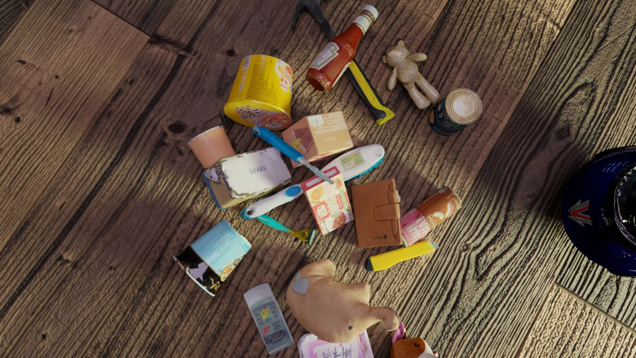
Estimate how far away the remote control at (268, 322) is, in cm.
91.2
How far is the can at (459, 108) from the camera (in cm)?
93.3
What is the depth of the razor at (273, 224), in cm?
92.9
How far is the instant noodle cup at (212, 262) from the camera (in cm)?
88.4
